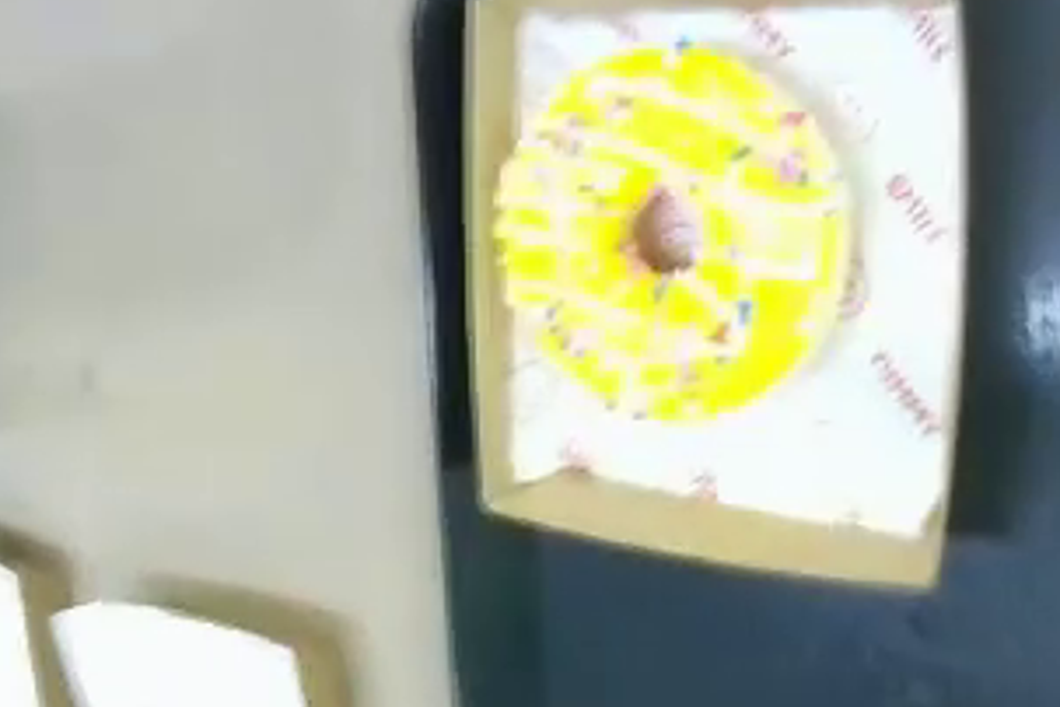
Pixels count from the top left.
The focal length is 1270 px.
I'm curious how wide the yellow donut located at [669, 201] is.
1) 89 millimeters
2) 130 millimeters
1
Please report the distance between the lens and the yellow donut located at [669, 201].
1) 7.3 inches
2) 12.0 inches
2
